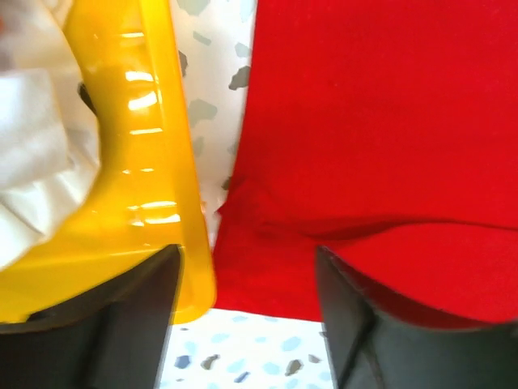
Is 20 cm more than the distance from the fingertips to the red cloth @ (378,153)? Yes or no? -> yes
